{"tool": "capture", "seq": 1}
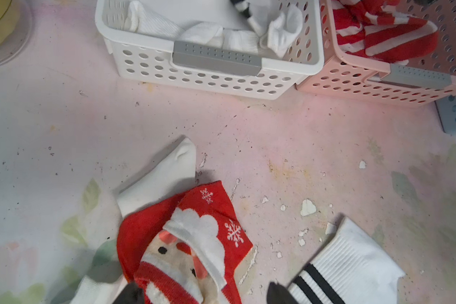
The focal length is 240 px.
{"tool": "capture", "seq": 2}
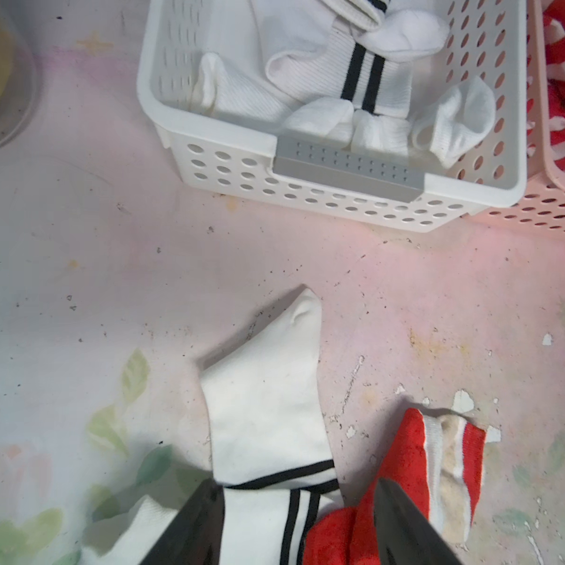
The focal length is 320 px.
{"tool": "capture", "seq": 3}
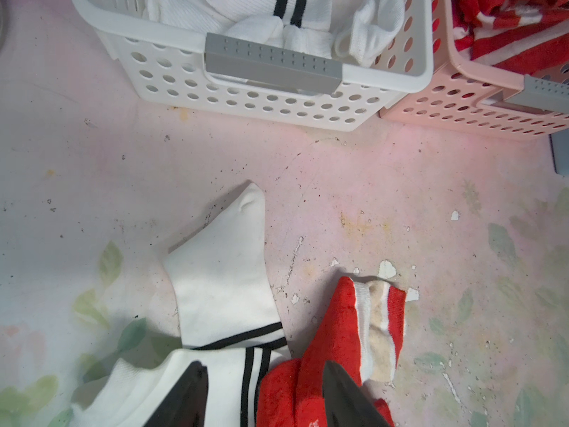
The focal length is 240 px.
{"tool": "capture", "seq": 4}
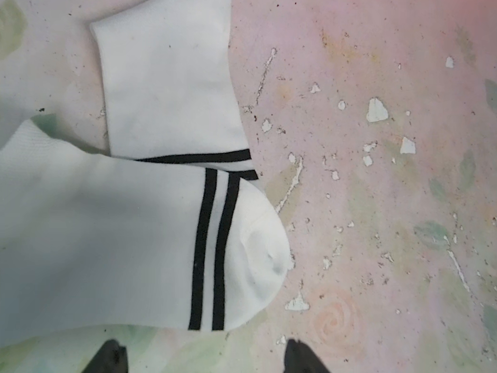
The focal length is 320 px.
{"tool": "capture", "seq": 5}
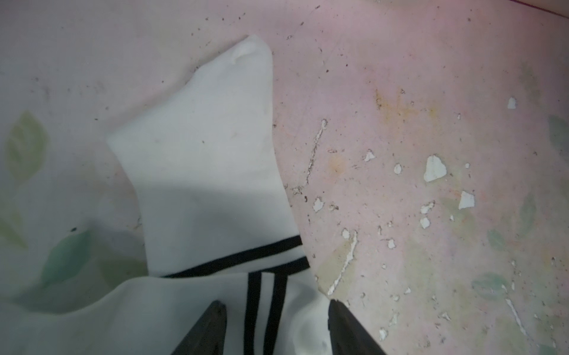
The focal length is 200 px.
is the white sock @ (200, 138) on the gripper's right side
no
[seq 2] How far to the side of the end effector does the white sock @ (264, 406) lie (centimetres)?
Roughly 2.4 centimetres to the left for the white sock @ (264, 406).
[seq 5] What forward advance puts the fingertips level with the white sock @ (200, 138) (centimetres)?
Around 4.6 centimetres forward.
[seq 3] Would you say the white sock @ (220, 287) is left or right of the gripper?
That's left.
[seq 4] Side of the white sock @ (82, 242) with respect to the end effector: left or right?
For the white sock @ (82, 242), it's left.
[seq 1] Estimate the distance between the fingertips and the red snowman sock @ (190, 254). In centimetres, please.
About 11.7 centimetres from the red snowman sock @ (190, 254).
